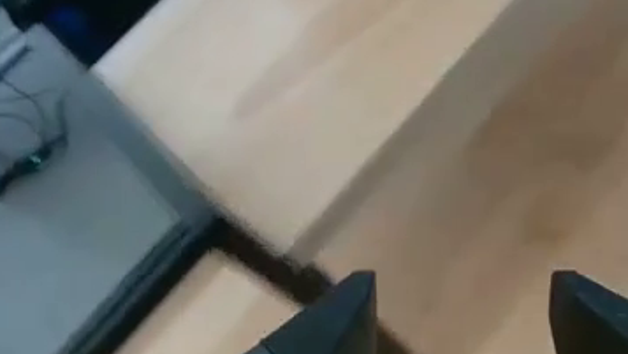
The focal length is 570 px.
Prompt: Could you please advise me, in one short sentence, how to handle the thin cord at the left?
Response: Lift it gently and avoid pulling or snagging it.

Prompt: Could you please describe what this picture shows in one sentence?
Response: It is a blurry, tilted close-up of light wooden surfaces beside a grey panel-like area with a dark edge and a thin dark cord, with dark gripper fingers at the bottom.

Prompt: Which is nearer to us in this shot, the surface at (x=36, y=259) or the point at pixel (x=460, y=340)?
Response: The closer one is the point at pixel (x=460, y=340).

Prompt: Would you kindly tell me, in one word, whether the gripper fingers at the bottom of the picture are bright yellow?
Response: No

